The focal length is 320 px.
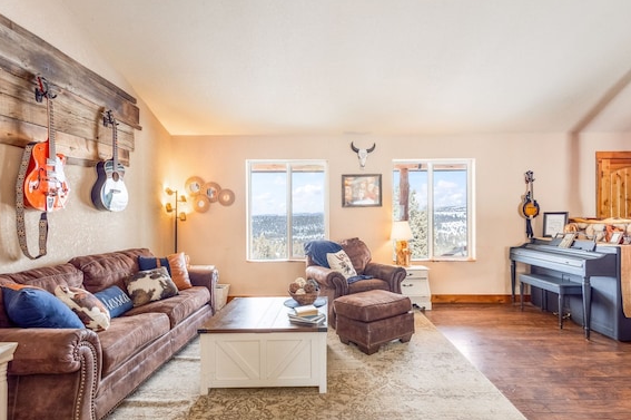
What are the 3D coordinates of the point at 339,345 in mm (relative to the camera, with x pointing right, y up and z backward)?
(236, -1282, -3023)

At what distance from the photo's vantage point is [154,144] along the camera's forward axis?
14.1ft

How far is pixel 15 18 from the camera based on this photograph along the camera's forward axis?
2.49m

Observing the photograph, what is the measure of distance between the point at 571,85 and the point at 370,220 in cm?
282

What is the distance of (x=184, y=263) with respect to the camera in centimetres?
356

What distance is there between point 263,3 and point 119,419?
319cm

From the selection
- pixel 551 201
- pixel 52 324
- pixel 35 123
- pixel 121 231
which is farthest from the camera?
pixel 551 201

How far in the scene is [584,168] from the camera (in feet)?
14.4

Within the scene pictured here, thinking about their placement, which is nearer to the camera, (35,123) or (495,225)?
(35,123)

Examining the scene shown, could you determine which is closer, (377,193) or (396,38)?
(396,38)

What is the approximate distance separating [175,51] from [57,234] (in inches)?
78.2

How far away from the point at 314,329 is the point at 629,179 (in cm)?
502

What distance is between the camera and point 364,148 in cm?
465

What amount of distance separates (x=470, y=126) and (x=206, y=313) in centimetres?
408

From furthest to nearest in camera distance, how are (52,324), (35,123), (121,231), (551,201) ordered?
(551,201) > (121,231) > (35,123) > (52,324)

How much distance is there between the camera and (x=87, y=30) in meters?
3.13

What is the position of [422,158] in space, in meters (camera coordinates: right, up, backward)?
(1.56, 0.74, -4.66)

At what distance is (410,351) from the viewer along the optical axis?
9.35 ft

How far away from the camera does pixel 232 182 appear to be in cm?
472

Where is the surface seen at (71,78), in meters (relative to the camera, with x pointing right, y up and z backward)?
(-2.14, 1.16, -2.97)

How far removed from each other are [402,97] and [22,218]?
372 centimetres

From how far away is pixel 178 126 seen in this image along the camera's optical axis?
179 inches

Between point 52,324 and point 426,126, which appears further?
point 426,126
